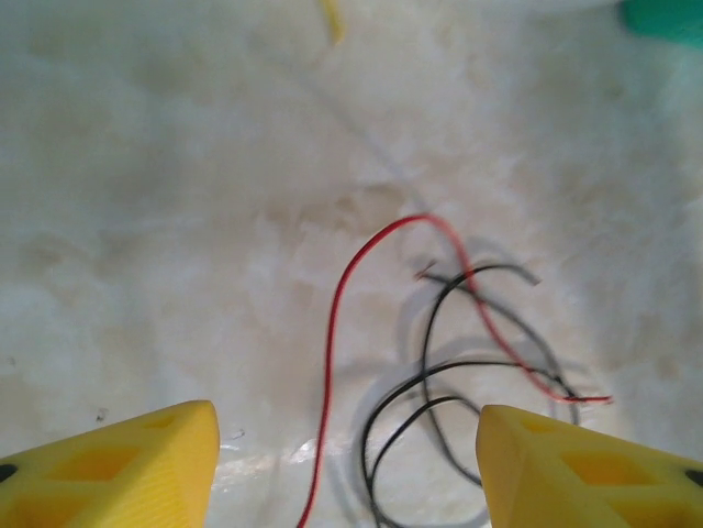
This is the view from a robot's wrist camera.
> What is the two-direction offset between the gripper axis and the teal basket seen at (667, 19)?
Shift 0.210 m right and 0.095 m up.
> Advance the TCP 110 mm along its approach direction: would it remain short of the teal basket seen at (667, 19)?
Yes.
